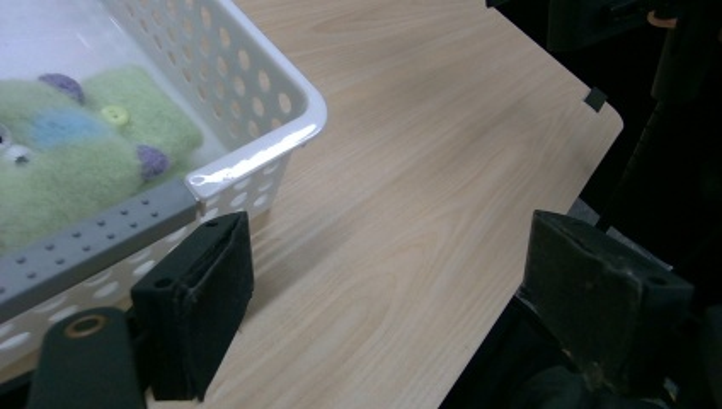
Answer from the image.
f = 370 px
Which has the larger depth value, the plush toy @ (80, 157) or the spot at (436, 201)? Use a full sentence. Measured from the camera, the farther of the plush toy @ (80, 157) and the spot at (436, 201) is the spot at (436, 201).
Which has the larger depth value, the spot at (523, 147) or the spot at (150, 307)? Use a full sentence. Measured from the camera, the farther of the spot at (523, 147) and the spot at (150, 307) is the spot at (523, 147).
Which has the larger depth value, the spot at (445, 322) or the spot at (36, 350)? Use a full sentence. Measured from the camera, the farther of the spot at (445, 322) and the spot at (36, 350) is the spot at (445, 322).
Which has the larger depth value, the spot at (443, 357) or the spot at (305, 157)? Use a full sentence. Measured from the camera, the farther of the spot at (443, 357) and the spot at (305, 157) is the spot at (305, 157).
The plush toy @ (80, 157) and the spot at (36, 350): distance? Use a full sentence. The distance separating the plush toy @ (80, 157) and the spot at (36, 350) is roughly 72mm.
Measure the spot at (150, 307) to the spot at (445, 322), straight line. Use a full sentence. The spot at (150, 307) and the spot at (445, 322) are 181mm apart.
